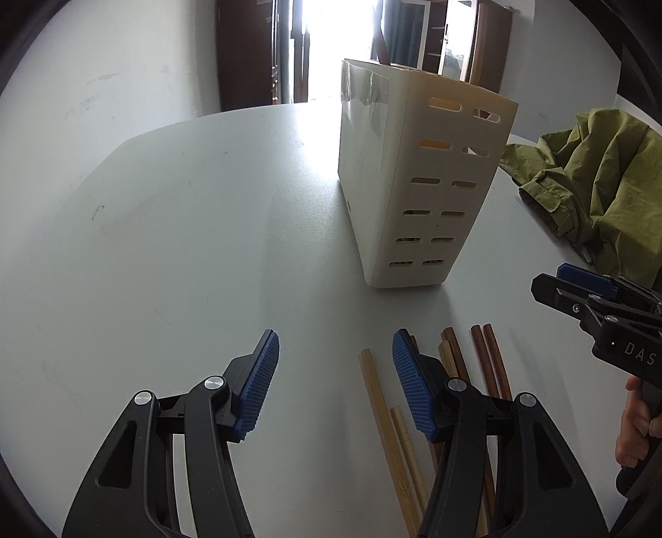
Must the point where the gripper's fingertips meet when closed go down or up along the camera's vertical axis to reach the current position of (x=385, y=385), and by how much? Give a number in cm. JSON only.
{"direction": "down", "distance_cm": 4.1}

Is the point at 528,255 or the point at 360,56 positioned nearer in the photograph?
the point at 528,255

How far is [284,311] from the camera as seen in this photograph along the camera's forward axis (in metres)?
0.193

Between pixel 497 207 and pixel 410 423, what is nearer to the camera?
pixel 410 423

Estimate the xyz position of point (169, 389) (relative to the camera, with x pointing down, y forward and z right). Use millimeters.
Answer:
(84, 142, -121)

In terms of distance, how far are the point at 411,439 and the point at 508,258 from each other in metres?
0.230

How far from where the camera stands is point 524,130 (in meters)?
1.529

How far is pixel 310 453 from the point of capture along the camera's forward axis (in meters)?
0.127

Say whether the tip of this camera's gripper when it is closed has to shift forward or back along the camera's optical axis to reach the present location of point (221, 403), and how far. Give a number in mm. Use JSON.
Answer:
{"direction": "back", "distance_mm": 62}

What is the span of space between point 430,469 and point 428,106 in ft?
0.680

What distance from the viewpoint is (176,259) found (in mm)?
222

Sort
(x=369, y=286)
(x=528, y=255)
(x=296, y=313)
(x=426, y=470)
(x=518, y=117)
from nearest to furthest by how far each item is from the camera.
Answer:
(x=426, y=470), (x=296, y=313), (x=369, y=286), (x=528, y=255), (x=518, y=117)

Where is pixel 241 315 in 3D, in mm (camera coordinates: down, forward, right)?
(32, 188, -74)

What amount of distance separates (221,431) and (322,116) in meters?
0.646

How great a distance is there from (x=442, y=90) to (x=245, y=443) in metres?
0.226

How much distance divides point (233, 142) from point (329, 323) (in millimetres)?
422

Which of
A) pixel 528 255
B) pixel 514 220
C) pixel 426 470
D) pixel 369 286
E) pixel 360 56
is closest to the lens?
pixel 426 470

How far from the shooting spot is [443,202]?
5.67 inches

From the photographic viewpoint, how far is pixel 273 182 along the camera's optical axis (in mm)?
317

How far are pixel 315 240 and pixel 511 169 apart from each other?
19.31 inches

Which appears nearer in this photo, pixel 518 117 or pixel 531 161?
pixel 531 161

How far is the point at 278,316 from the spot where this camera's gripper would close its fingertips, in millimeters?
74

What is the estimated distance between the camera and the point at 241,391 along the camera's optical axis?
0.074 meters

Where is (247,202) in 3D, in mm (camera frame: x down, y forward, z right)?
(-86, 285, -106)

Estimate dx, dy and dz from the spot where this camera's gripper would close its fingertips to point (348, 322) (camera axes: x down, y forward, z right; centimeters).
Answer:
(0.2, 6.0, 1.0)

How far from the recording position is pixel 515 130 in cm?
155.0

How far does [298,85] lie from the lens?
2.443m
